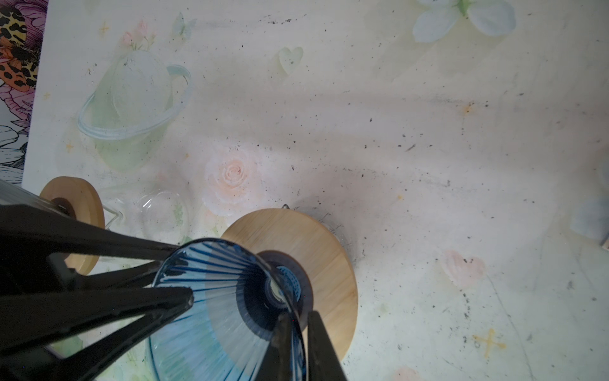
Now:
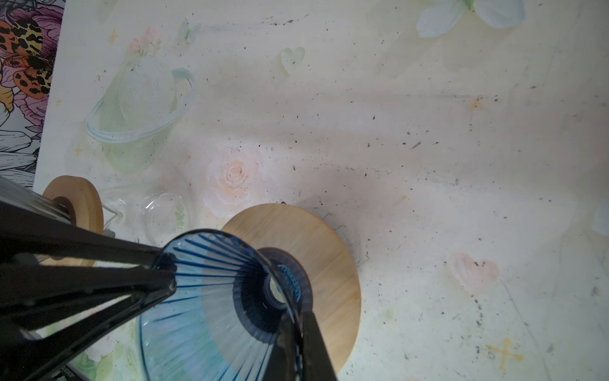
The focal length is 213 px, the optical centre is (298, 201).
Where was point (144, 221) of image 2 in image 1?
[142, 220]
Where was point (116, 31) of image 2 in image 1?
[107, 23]
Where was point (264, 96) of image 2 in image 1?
[262, 95]
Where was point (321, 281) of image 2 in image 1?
[320, 281]
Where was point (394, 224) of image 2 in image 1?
[389, 223]
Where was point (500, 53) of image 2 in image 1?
[492, 60]
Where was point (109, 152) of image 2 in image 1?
[103, 149]
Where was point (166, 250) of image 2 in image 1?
moved
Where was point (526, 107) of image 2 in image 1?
[514, 113]
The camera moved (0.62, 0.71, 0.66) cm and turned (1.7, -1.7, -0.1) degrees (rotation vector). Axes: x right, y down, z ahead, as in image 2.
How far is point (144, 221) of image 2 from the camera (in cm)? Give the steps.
In image 1: (142, 220)
Lens distortion: small
Without the rotation = (142, 220) rotated by (-1.7, 1.7, 0.1) degrees = (151, 226)
Shift in x = 151 - 144 = 7 px, too small to triangulate
Estimated depth ≈ 35.0 cm
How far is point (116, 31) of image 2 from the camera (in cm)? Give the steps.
In image 1: (107, 23)
Lens distortion: small, but non-square pixels can throw off triangulation
Estimated depth ≈ 40.3 cm
